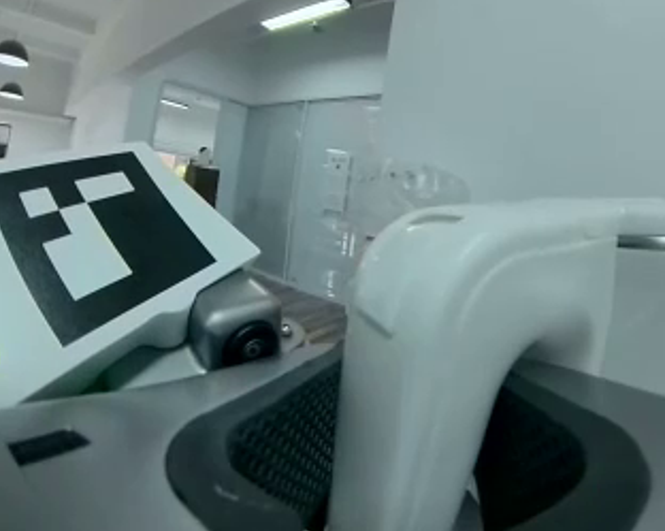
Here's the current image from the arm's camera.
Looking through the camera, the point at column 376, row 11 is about 250.1 cm away.
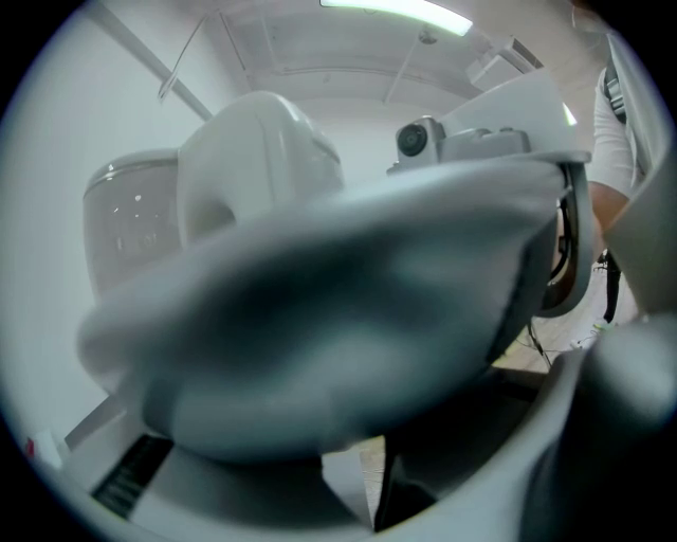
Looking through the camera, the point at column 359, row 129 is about 161.0 cm away.
